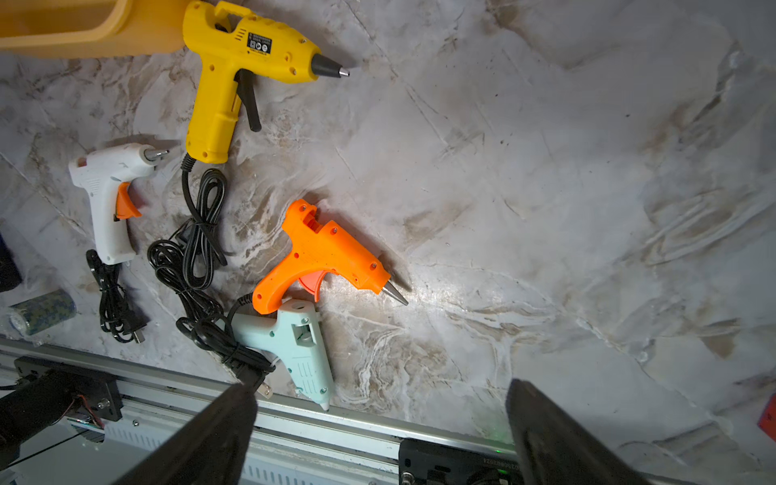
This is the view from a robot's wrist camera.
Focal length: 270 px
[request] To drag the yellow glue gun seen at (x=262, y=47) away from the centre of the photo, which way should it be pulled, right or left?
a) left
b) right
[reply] a)
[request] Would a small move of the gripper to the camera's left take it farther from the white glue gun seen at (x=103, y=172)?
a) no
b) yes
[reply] a)
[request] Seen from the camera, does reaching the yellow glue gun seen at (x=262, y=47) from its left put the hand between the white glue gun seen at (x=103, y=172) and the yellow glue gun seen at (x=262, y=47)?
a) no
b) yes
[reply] b)
